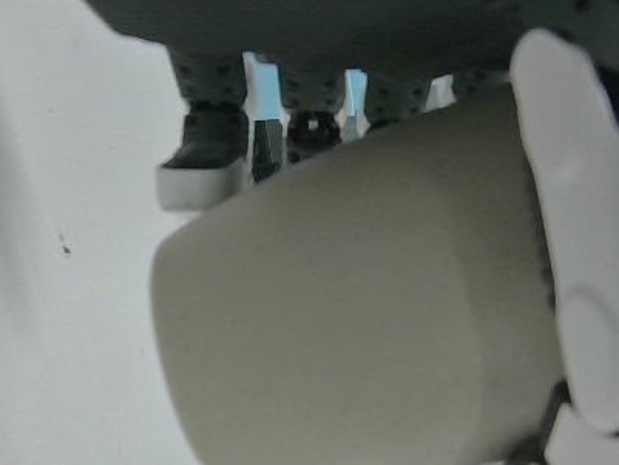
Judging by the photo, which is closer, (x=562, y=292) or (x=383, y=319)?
(x=562, y=292)

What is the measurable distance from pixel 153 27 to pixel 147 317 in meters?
0.291

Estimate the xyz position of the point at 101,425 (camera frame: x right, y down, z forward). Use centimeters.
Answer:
(-9.1, 8.4, 31.0)

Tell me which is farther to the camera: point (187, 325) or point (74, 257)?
point (74, 257)

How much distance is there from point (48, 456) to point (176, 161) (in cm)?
16.4

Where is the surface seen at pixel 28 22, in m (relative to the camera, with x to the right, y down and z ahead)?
(-0.109, -0.082, 0.281)

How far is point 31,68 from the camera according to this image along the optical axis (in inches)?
11.04

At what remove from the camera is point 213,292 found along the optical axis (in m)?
0.122

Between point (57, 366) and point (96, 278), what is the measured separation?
2.04 inches

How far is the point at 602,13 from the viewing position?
7.3 cm

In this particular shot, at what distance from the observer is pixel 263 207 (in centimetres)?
12.5

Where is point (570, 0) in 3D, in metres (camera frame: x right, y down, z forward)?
(0.028, -0.024, 0.076)

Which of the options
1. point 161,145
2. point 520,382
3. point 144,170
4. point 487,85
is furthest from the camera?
point 161,145

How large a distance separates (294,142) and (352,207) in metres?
0.061

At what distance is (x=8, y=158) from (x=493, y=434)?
20.9 centimetres

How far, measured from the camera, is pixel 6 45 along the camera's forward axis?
0.264 metres

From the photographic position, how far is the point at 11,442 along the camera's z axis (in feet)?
0.799

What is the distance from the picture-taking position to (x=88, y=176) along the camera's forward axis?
32.0cm

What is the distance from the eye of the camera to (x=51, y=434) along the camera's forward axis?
270 millimetres

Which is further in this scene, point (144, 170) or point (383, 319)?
point (144, 170)

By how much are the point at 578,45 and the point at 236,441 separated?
8.3 cm

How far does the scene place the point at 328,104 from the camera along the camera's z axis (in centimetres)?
16.7

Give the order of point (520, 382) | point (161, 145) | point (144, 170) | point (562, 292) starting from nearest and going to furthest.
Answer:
point (562, 292)
point (520, 382)
point (144, 170)
point (161, 145)
